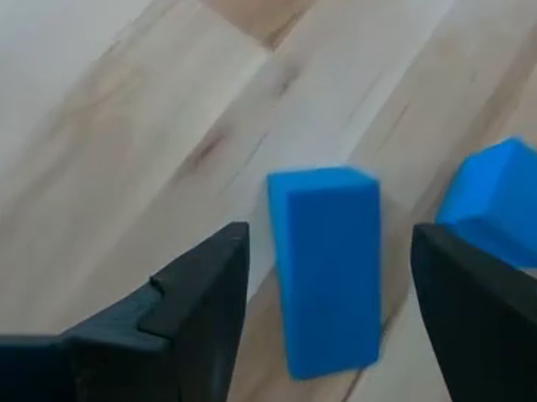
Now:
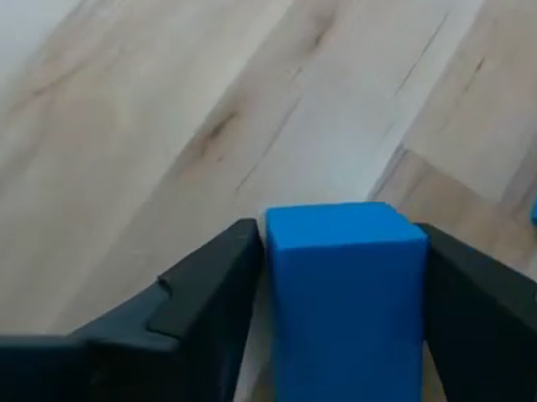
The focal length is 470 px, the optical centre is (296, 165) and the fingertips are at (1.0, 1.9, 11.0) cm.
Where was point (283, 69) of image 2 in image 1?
[260, 106]
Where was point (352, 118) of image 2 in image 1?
[310, 142]
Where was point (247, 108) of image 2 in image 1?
[232, 133]
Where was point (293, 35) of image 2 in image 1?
[269, 80]
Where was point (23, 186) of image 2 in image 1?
[57, 188]
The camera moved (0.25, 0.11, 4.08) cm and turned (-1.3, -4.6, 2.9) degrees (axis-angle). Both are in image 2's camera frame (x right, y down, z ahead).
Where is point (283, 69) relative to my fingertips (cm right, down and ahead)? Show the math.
Match in image 1: (260, 106)
Lens distortion: small
Without the rotation = (260, 106) rotated by (1.3, 4.6, -2.9) degrees = (295, 96)
Parallax in y = 96 - 69 = 27 px
Pixels from centre = 96 - 165 = -69 px
Depth = (focal length × move down - pixels from centre × move ahead) / parallax = (470 × 0.11 - (-69) × 4.08) / 27 = (51.7 - (-281.52)) / 27 = 333.22 / 27 = 12.3 cm
Right of the camera = (x - centre x) × depth / focal length = (283 - 296) × 12.3 / 470 = -0.3 cm
Down from the camera = (y - centre y) × depth / focal length = (69 - 165) × 12.3 / 470 = -2.5 cm
Offset = (right, down, depth) - fingertips = (-0.3, -2.5, 12.3) - (1.0, 1.9, 11.0) = (-1.3, -4.4, 1.3) cm
If I closed now, would that point be between the fingertips? no
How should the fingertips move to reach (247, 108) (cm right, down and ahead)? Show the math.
Match in image 1: (232, 133)
Lens distortion: small
Without the rotation = (232, 133) rotated by (1.3, 4.6, -2.9) degrees = (268, 125)
Parallax in x = 268 - 247 = 21 px
Pixels from centre = 268 - 296 = -28 px
Depth = (focal length × move right - pixels from centre × move ahead) / parallax = (470 × 0.25 - (-28) × 4.08) / 21 = (117.5 - (-114.24)) / 21 = 231.74 / 21 = 11.0 cm
Right of the camera = (x - centre x) × depth / focal length = (247 - 296) × 11.0 / 470 = -1.1 cm
Down from the camera = (y - centre y) × depth / focal length = (108 - 165) × 11.0 / 470 = -1.3 cm
Offset = (right, down, depth) - fingertips = (-1.1, -1.3, 11.0) - (1.0, 1.9, 11.0) = (-2.1, -3.2, 0.0) cm
If I closed now, would that point be between the fingertips? no
